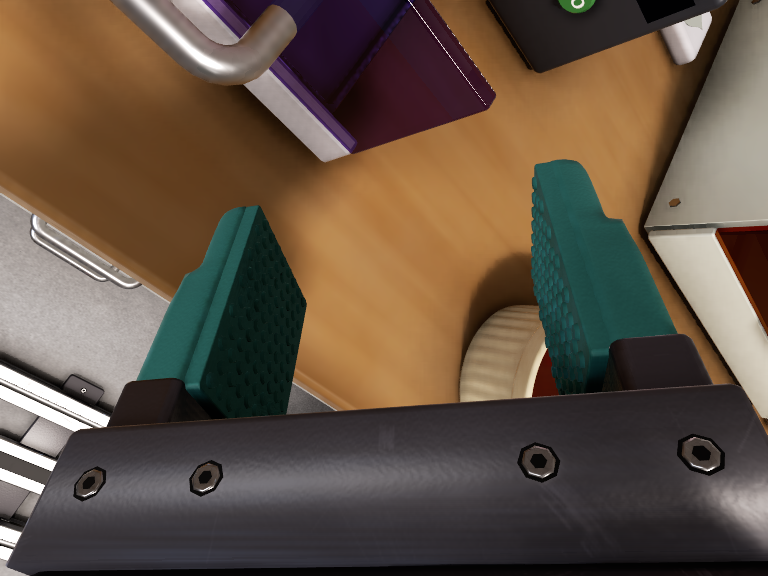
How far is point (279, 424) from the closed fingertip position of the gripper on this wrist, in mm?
71

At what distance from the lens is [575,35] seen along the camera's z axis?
0.816 feet

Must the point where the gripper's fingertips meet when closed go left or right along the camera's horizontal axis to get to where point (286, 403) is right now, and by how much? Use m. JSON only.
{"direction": "left", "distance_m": 0.030}

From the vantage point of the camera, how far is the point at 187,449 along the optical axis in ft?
0.233

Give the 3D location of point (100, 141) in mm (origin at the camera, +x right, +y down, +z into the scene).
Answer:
(-93, -48, 165)

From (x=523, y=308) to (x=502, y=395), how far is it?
0.054 metres

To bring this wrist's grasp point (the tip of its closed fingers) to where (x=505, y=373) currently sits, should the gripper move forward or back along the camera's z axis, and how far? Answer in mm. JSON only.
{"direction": "forward", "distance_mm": 108}

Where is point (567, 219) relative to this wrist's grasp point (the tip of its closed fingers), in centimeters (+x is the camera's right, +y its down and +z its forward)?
(3.0, -0.2, -3.4)

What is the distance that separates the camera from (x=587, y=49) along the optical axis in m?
0.252

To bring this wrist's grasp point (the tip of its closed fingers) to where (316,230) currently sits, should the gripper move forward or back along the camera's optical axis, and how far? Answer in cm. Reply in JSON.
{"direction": "forward", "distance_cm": 8.1}

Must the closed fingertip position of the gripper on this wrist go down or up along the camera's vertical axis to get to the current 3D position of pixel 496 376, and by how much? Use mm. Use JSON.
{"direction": "down", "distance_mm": 55}

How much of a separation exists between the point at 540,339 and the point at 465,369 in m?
0.045

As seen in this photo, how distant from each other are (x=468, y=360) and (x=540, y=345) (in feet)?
0.141

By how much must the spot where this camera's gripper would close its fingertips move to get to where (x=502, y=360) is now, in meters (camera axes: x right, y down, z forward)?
(0.052, 0.047, 0.113)

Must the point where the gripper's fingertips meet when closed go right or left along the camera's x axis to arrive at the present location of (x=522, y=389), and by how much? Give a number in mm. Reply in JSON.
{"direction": "right", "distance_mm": 58}

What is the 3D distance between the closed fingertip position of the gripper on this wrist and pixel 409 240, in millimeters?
111

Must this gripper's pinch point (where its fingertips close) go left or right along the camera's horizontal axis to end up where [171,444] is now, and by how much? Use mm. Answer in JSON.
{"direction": "left", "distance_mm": 36}

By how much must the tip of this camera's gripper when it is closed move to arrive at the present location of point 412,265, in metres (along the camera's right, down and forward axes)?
(0.009, 0.001, 0.112)

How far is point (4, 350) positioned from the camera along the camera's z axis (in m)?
0.778

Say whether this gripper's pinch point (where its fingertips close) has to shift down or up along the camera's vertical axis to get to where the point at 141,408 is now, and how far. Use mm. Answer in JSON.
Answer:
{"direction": "down", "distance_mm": 32}
